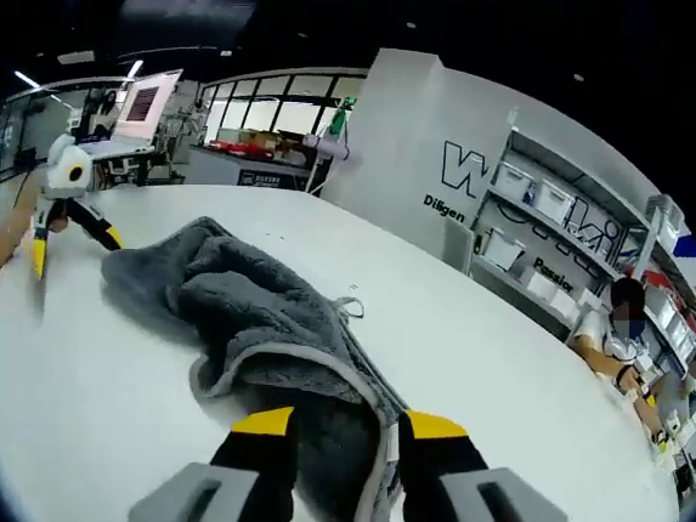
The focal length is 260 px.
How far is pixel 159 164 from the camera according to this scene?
3.03 meters

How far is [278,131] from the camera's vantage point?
3.89 metres

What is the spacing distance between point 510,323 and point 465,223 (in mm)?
1909

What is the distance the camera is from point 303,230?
0.66 metres

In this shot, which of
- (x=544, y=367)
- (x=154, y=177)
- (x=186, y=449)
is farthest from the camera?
(x=154, y=177)

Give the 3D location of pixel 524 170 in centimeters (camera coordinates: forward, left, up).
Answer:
(188.7, -164.0, 91.1)

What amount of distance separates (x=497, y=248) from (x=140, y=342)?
7.067 ft

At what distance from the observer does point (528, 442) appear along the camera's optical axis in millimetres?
215

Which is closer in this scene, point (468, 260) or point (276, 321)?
point (276, 321)

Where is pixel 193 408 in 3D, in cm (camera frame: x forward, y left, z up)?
(15.3, 12.7, -11.5)

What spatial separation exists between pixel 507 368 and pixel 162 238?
673mm

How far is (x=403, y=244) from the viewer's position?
0.91 m

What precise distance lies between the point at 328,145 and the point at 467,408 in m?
2.33

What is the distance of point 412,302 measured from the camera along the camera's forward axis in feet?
1.60

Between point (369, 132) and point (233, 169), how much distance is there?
1451mm

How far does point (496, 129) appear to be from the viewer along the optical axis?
1.98 meters

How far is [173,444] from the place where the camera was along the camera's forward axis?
11.6 cm

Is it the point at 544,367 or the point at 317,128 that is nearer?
the point at 544,367

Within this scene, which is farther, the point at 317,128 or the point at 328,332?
the point at 317,128

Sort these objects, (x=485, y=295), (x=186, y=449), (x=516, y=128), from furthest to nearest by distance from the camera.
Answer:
(x=516, y=128), (x=485, y=295), (x=186, y=449)

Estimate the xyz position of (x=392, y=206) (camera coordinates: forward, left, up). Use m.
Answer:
(2.627, -0.469, 0.575)

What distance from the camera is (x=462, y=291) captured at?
26.97 inches

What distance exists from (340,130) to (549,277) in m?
2.48
